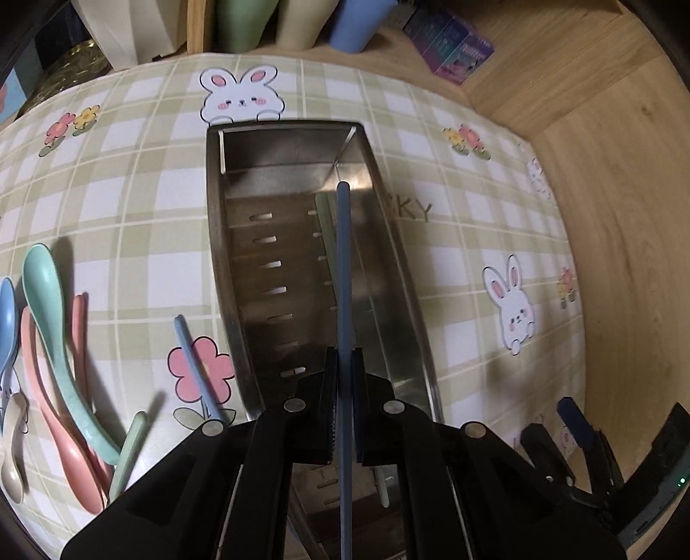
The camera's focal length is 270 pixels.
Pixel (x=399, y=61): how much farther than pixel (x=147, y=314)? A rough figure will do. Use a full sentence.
The depth offset of pixel (x=399, y=61) relative to pixel (x=147, y=314) is 18 cm.
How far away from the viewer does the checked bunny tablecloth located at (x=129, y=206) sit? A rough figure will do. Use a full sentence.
The z-distance from the camera to the checked bunny tablecloth located at (x=129, y=206) is 13 cm.
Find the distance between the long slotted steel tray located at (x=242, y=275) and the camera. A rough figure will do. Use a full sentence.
The z-distance from the camera to the long slotted steel tray located at (x=242, y=275) is 15 cm.
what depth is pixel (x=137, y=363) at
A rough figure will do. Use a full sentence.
In this image, the depth of pixel (x=137, y=363) is roughly 11 cm.
